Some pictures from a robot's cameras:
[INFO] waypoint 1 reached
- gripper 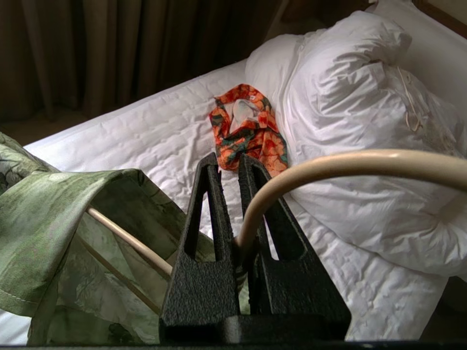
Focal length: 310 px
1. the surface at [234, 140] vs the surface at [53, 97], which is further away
The farther one is the surface at [53, 97].
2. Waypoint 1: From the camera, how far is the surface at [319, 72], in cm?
Around 101.5 cm.
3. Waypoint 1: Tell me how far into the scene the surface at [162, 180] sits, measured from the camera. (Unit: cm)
It's about 97.1 cm away.
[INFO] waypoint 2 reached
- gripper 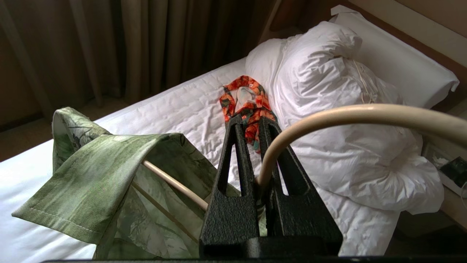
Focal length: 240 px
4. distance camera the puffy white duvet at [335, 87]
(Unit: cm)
It's roughly 96.0 cm from the lens.
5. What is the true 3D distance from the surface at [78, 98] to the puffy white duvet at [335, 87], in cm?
Estimated: 181.9 cm.
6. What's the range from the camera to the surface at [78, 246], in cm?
It's about 67.6 cm away.
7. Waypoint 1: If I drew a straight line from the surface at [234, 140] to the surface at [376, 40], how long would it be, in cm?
Somewhere around 54.0 cm.
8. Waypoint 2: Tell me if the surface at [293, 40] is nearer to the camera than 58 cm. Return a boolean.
false
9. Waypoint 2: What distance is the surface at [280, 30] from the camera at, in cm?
Roughly 158.4 cm from the viewpoint.
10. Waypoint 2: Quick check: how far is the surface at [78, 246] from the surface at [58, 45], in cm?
139.2 cm or so.
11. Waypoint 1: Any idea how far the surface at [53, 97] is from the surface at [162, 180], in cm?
Just about 131.0 cm.
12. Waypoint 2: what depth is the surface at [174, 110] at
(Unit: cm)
I'd say 109.3 cm.
